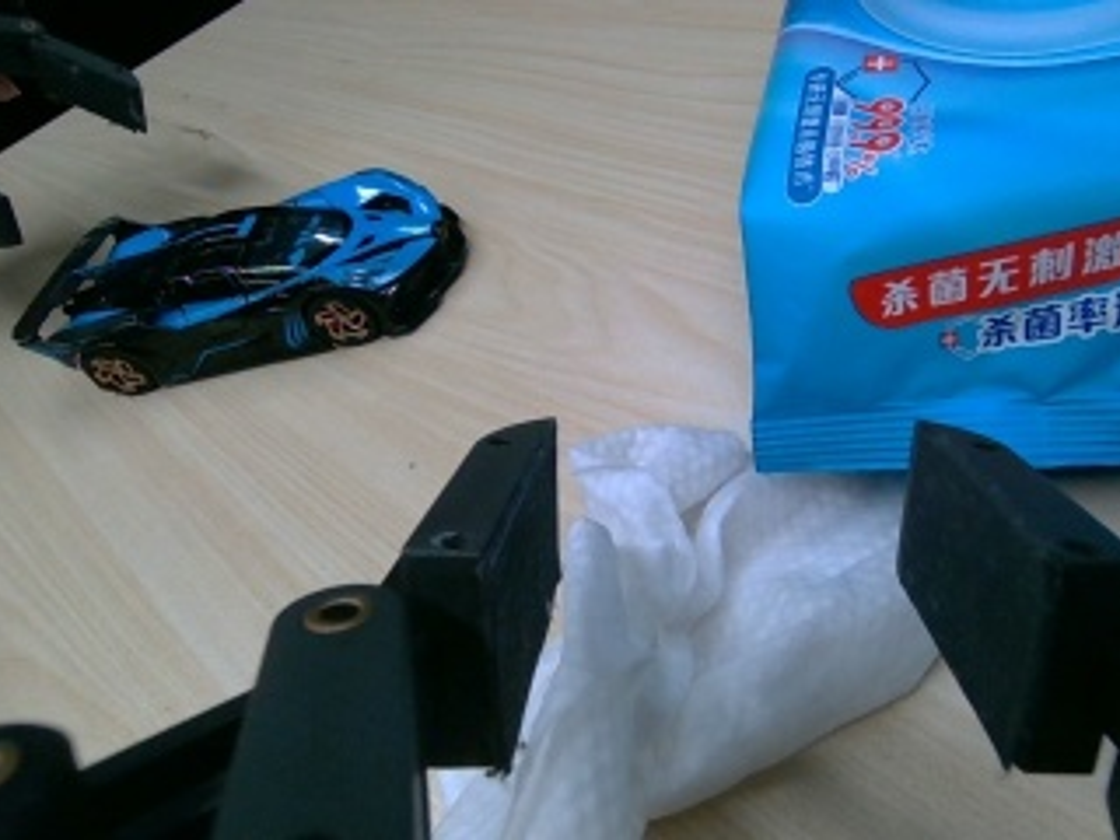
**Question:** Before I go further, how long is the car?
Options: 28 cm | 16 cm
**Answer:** 16 cm

